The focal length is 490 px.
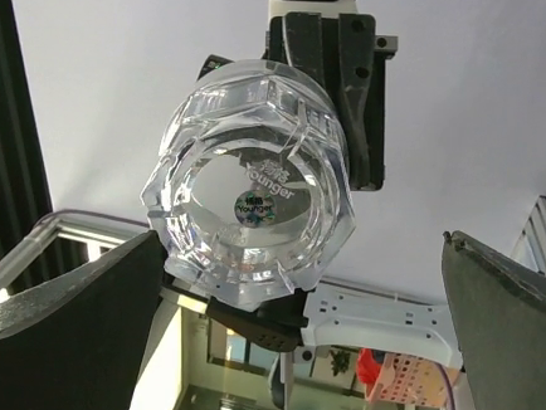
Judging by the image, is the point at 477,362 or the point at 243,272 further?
the point at 243,272

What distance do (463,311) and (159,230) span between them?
0.296 ft

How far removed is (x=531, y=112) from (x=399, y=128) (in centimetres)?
20.1

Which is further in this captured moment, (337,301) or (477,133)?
(477,133)

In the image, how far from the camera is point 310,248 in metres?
0.148

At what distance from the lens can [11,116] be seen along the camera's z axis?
2591mm

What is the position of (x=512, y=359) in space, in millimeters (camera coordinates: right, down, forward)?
(49, 31, 97)

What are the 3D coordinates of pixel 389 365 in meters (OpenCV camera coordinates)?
(0.244, 0.335, 1.022)

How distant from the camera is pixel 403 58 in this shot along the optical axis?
0.719 meters

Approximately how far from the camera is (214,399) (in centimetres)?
558.7

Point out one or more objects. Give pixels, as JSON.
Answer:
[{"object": "glass", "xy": [249, 194]}]

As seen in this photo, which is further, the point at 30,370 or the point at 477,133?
the point at 477,133

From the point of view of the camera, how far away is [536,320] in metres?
0.086

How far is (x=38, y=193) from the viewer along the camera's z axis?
296.5cm

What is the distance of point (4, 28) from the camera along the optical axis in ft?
7.825

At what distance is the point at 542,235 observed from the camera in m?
0.754

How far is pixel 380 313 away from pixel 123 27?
0.591 m

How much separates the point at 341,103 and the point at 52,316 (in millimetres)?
181
